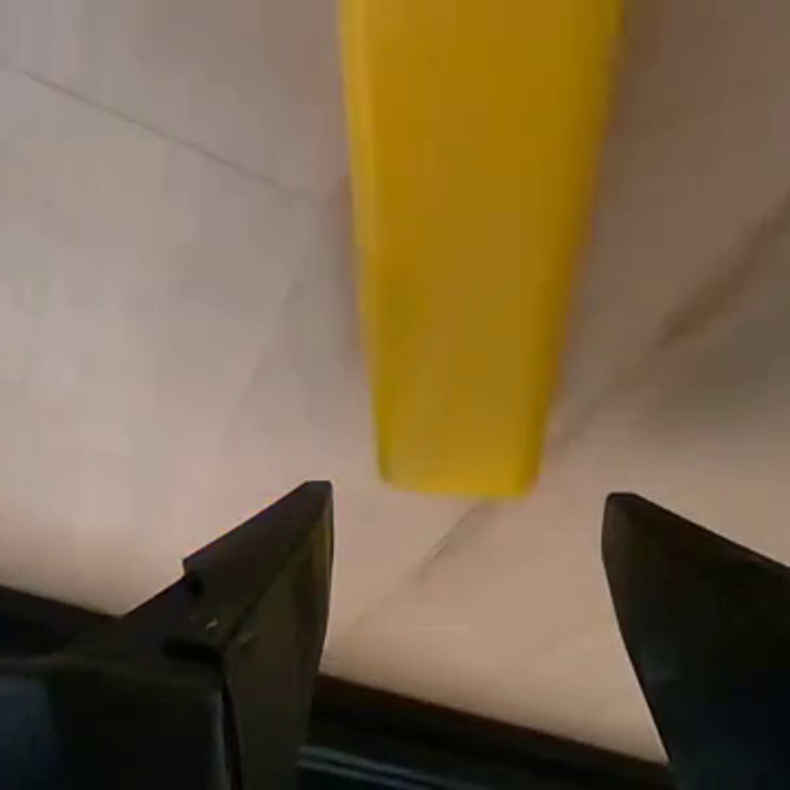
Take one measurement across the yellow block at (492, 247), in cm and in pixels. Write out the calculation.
Actual size ≈ 2.4 cm
Edges: (358, 247), (580, 247)
Apparent size = 580 - 358 = 222 px
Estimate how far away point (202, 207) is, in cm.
9.2
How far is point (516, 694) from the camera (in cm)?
19.8
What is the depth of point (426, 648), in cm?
18.1
